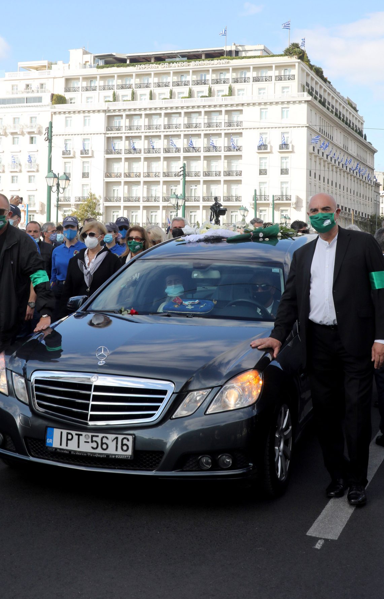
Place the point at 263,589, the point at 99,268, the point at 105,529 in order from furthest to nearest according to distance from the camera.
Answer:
the point at 99,268 > the point at 105,529 > the point at 263,589

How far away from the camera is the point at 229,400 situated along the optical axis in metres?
4.55

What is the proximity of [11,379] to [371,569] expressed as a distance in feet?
7.64

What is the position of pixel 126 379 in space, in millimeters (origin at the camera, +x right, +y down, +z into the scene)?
(-369, 454, 4537)

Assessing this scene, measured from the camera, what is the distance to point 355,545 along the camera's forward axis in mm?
4329

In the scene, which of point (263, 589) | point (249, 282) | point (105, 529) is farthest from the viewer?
point (249, 282)

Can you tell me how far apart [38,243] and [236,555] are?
8.43 m

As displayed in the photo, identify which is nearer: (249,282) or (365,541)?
(365,541)

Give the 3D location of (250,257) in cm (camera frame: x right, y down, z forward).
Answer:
(46, -33, 630)

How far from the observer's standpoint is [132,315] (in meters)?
5.76

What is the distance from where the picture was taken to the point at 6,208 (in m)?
6.14

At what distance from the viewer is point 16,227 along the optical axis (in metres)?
6.54

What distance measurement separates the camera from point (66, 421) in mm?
4594

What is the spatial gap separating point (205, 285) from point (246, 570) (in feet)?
8.39

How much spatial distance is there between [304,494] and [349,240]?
164cm

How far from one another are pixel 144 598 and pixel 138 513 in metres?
1.14

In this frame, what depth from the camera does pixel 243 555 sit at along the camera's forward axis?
4.10m

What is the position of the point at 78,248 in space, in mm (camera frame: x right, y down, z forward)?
(-1532, -686, 10665)

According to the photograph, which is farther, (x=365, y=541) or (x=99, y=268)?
(x=99, y=268)

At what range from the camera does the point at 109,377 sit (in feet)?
15.0

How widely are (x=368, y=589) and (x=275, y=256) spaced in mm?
3041

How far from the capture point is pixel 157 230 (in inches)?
414

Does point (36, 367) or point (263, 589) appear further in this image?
point (36, 367)
